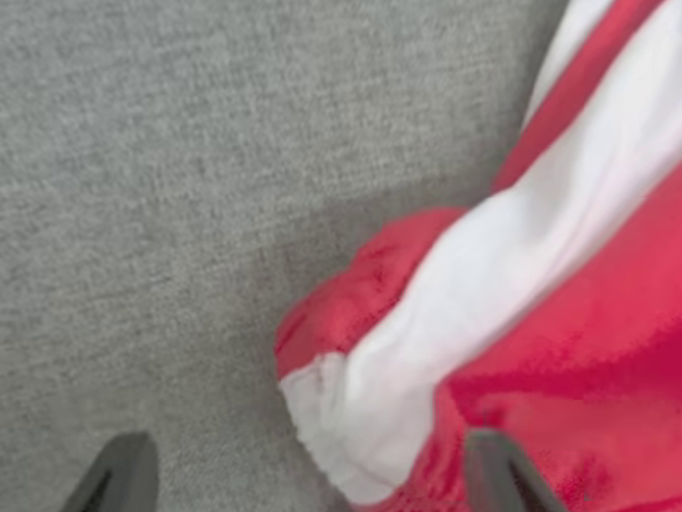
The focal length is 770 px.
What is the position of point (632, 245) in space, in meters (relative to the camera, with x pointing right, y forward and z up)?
(0.058, 0.156, 0.002)

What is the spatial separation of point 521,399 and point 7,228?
9.9 centimetres

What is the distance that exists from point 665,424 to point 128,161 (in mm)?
117

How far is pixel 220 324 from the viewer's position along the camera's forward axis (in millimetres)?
139

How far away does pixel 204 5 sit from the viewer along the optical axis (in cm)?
13.8

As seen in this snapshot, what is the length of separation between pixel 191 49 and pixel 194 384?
5.7cm

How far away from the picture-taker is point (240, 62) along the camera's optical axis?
0.461ft

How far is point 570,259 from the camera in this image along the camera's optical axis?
15.2 cm

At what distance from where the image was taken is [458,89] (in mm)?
158

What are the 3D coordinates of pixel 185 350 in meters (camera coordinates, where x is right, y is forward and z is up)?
(-0.028, 0.137, -0.017)

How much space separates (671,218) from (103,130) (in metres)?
0.109

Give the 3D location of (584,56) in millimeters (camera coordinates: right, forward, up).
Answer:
(47, 159, 38)

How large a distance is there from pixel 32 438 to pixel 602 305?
0.110m

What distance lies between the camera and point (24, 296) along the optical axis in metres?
0.126

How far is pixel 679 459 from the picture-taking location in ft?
0.527

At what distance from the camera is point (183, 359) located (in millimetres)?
137

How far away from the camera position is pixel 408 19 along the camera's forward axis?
0.154 meters
